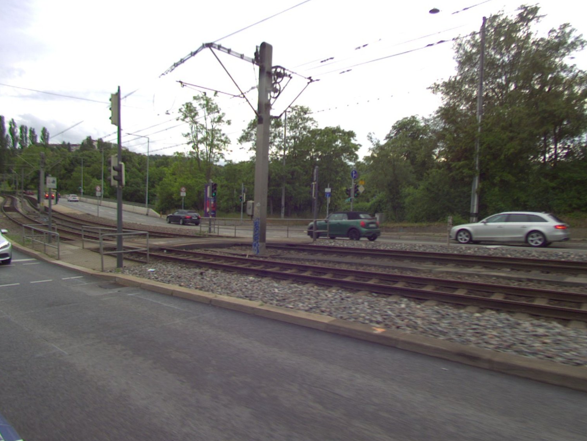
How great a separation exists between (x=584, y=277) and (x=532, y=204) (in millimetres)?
14312

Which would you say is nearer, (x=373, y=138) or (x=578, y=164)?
(x=578, y=164)

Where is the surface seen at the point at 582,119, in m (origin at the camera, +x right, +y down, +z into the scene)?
(13.85, -4.70, 18.65)

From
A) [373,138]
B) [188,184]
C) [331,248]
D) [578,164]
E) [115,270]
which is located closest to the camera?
[115,270]

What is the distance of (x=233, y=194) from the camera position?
180 feet

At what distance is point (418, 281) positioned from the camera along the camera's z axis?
8.32 m

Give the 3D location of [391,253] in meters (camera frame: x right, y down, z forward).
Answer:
(3.31, 1.08, 13.13)

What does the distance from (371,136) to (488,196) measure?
893 centimetres

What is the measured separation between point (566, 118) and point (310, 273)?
1802cm

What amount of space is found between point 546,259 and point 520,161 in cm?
1138

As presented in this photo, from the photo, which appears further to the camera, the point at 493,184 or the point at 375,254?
the point at 493,184

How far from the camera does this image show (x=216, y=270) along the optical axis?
1070 cm

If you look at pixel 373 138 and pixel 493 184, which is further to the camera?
pixel 373 138

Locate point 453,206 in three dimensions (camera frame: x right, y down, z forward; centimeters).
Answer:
(995, -85, 2427)

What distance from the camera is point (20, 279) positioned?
10387 millimetres

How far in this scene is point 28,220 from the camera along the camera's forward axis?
40482 millimetres

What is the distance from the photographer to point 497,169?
71.9 ft

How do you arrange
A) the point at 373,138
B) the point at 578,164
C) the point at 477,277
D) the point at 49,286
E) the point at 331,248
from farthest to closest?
the point at 373,138
the point at 578,164
the point at 331,248
the point at 49,286
the point at 477,277

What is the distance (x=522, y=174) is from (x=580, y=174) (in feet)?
13.7

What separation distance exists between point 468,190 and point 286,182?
94.2 feet

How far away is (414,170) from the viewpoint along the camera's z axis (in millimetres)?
26881

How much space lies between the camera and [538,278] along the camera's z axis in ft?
25.7

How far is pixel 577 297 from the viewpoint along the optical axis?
254 inches
